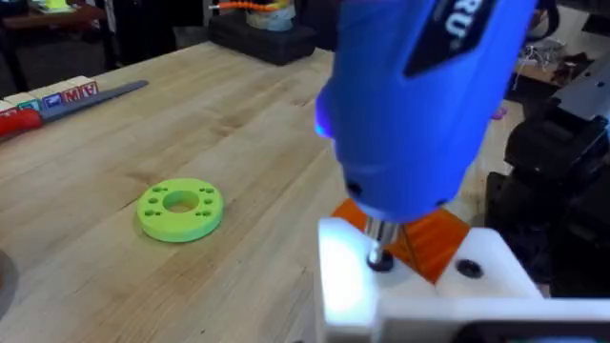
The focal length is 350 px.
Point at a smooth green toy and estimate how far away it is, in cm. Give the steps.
Pixel: (174, 227)
Edges: (136, 210), (222, 210)
Size in pixels = 222 - 136 = 86 px
Real size ≈ 8.8 cm
Distance from the camera = focal length × real size / size in pixels = 350 × 8.8 / 86 = 35.8 cm
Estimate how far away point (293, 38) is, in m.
0.833
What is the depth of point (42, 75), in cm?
258.1
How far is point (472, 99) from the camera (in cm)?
8.0
